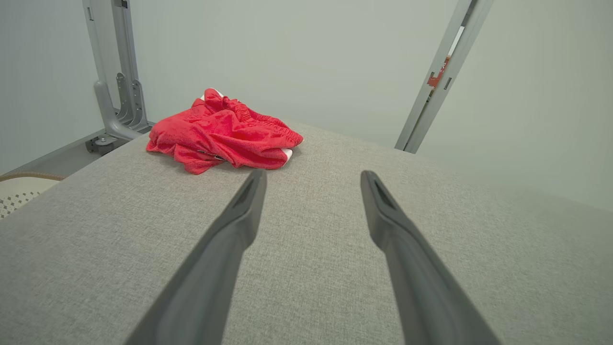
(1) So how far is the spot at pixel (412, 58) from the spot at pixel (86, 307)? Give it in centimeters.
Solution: 78.3
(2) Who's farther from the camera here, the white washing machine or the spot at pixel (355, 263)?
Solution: no white washing machine in this image
